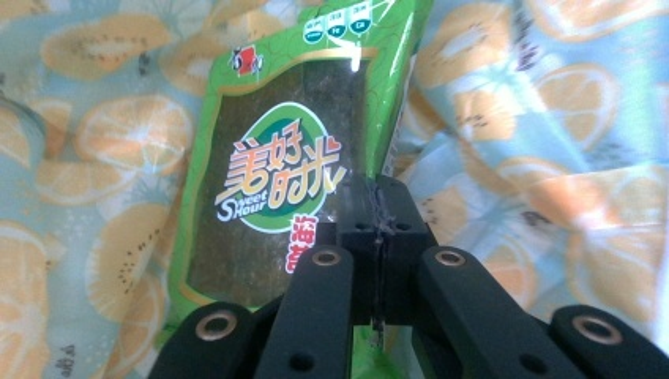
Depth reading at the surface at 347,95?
121 millimetres

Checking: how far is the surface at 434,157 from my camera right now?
133 millimetres

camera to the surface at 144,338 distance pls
146 millimetres

